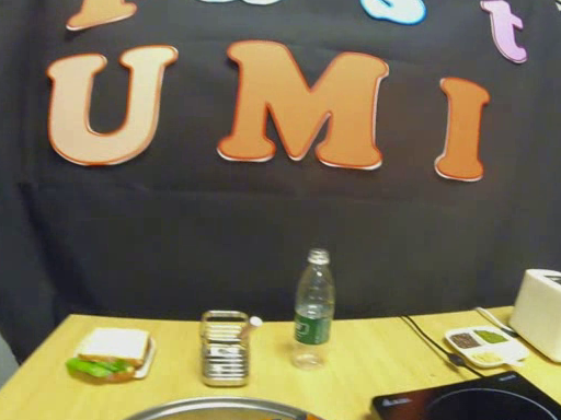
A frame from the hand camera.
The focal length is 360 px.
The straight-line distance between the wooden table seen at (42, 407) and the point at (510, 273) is 1.172 m.
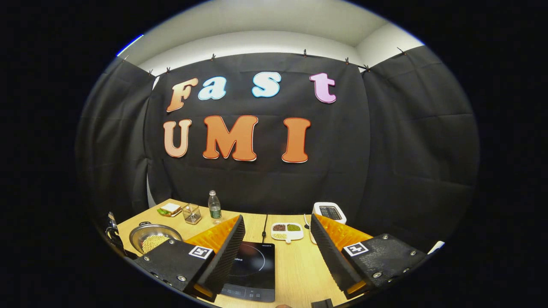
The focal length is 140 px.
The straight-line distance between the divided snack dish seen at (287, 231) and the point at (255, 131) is 0.643 m.
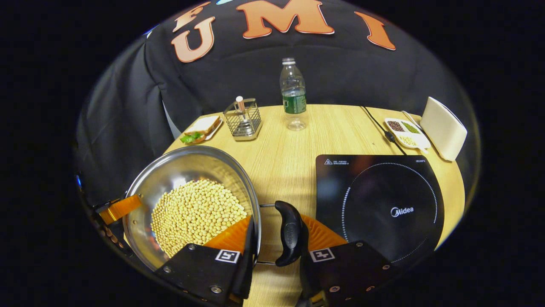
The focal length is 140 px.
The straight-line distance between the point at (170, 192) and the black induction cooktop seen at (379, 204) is 0.362 m.
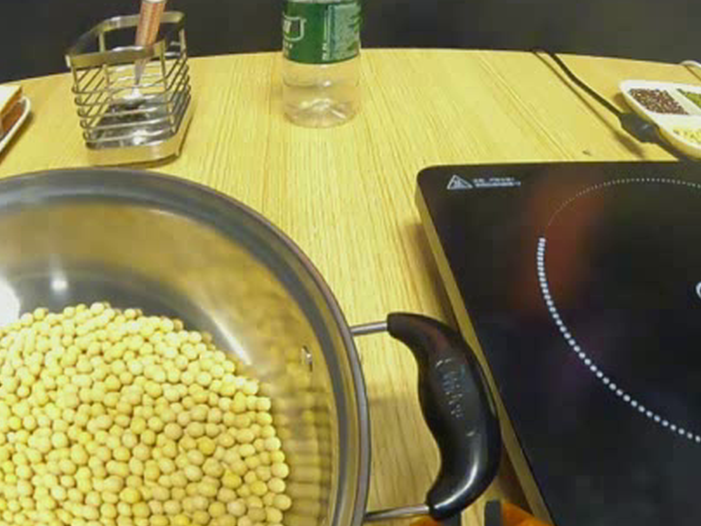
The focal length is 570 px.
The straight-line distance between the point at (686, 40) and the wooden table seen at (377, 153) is 0.582 m.
